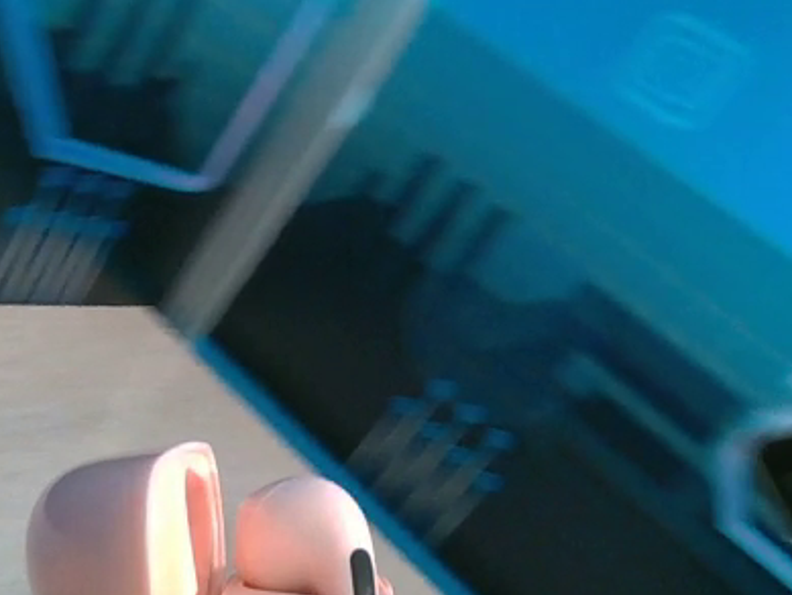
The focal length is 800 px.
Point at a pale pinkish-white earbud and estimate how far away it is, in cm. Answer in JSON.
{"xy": [300, 530], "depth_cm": 8.9}
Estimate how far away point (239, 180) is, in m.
0.815
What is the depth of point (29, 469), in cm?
52.5
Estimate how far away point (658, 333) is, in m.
0.689
